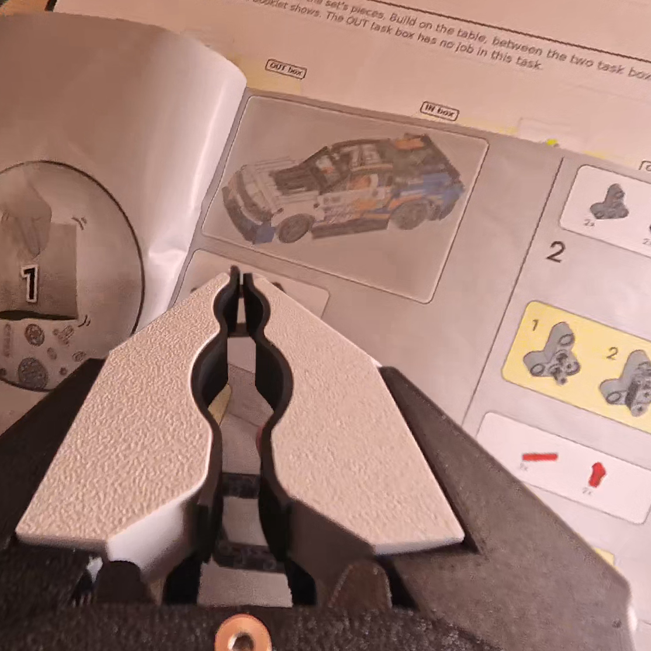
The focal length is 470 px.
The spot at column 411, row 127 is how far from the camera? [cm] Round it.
Depth: 16 cm.
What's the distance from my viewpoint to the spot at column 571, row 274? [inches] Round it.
Roughly 6 in.
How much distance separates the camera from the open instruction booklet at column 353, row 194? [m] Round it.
It's 0.16 m away.
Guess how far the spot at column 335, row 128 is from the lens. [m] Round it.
It's roughly 0.17 m from the lens.
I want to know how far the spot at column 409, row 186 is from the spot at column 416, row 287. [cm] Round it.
Looks like 3 cm.
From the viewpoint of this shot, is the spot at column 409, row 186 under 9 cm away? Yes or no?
No.
